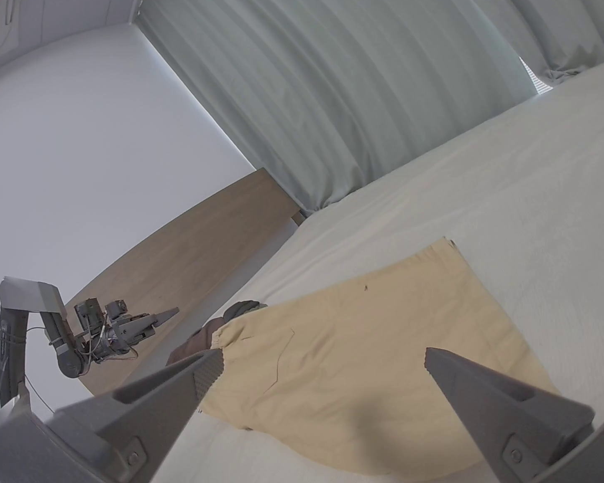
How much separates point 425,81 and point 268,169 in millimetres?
1042

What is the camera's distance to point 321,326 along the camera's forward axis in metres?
0.304

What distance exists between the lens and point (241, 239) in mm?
1186

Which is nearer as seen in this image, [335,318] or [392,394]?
[392,394]

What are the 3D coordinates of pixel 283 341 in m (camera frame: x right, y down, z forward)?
(-0.031, 0.158, 0.327)

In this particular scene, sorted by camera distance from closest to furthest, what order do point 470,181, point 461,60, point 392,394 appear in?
point 392,394, point 470,181, point 461,60

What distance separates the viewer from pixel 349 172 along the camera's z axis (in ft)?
3.742

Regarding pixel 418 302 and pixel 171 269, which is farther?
pixel 171 269

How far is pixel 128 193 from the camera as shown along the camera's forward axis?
0.958m

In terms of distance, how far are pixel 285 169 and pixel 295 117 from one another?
1.155ft

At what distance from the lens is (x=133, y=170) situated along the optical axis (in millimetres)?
1002

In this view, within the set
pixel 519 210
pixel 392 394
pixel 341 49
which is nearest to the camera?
pixel 392 394

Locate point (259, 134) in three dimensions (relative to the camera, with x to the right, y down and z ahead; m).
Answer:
(-0.283, -0.690, 1.315)

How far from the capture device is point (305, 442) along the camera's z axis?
0.152 m

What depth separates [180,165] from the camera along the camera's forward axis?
1.180m

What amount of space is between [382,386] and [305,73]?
1259 mm

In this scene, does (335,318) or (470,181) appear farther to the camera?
(470,181)

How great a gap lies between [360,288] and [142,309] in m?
0.942

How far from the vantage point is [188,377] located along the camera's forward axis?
0.215ft

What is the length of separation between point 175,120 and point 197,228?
0.806m

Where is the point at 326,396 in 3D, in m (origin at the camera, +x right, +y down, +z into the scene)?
(0.021, 0.153, 0.185)

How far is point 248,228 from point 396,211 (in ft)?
2.955

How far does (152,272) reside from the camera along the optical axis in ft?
2.879
